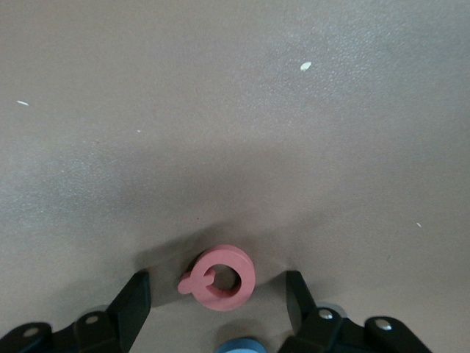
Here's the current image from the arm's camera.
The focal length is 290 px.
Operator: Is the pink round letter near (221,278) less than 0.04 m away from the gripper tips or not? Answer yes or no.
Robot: yes
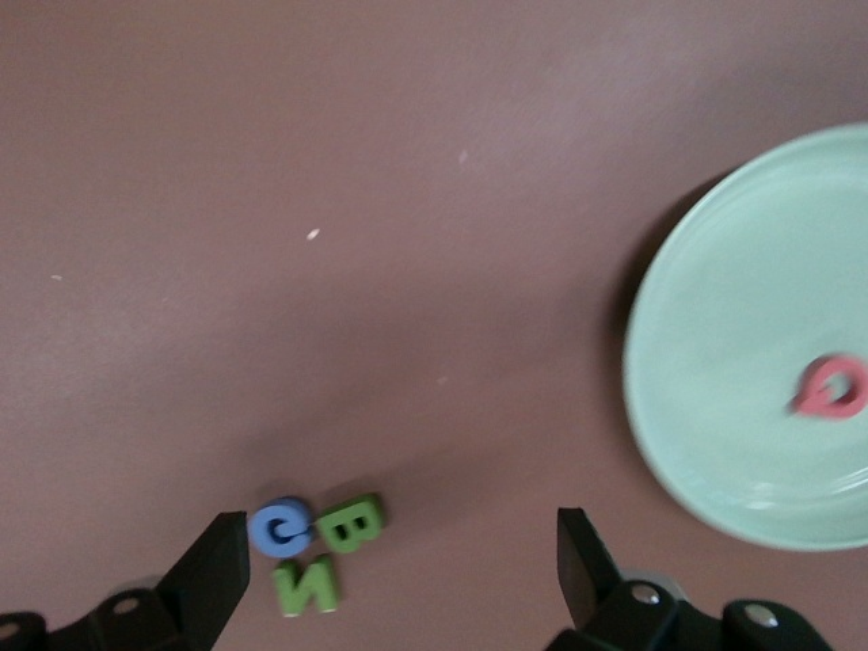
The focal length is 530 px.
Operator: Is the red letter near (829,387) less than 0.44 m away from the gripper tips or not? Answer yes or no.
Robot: yes
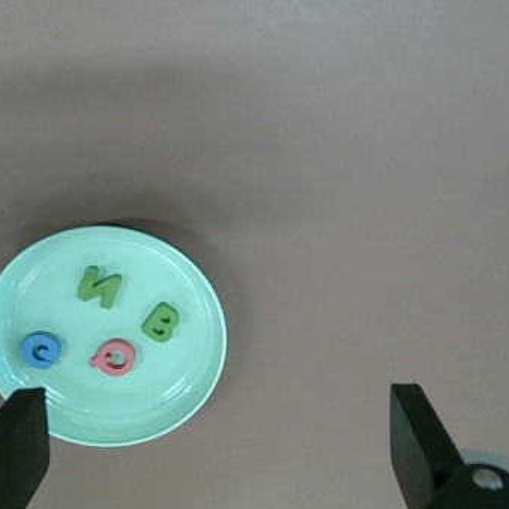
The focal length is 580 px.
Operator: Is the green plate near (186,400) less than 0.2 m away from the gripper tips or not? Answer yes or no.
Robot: no
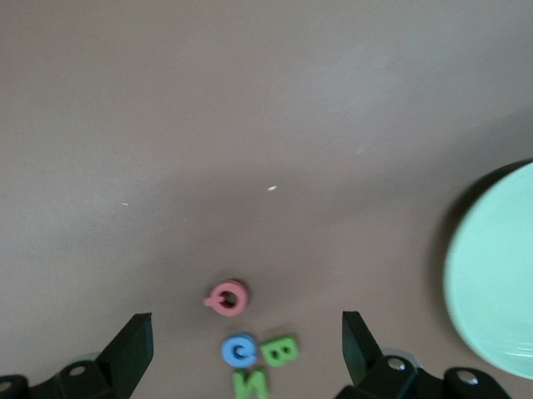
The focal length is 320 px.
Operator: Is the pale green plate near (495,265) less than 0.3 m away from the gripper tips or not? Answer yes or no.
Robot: yes
